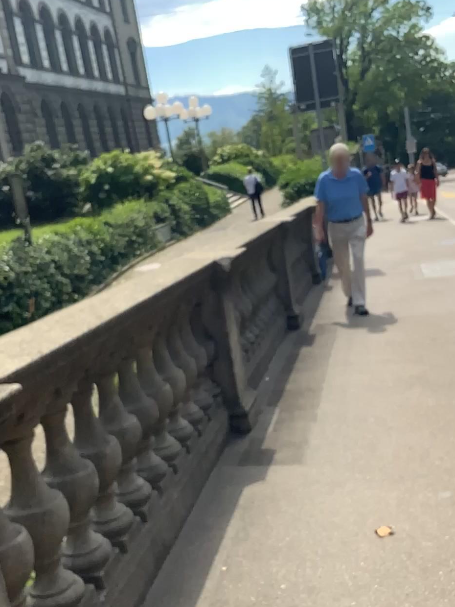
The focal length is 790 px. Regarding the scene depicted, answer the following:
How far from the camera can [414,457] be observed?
3.82 m

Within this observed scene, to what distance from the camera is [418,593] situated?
2624 mm

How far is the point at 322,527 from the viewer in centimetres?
321

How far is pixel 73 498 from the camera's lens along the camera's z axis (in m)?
2.53

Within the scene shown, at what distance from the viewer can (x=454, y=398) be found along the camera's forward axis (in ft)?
15.0

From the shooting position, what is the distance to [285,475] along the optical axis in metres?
3.82

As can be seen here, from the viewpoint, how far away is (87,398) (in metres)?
2.71

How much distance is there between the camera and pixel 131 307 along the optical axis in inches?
117

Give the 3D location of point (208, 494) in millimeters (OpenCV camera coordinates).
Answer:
(-89, 904, 3703)

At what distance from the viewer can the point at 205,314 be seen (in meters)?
4.40

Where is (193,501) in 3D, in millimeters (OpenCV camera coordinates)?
(-155, 919, 3622)

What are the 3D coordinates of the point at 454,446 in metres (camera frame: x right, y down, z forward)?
(1.13, 0.71, 3.89)

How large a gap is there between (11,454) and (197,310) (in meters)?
2.22
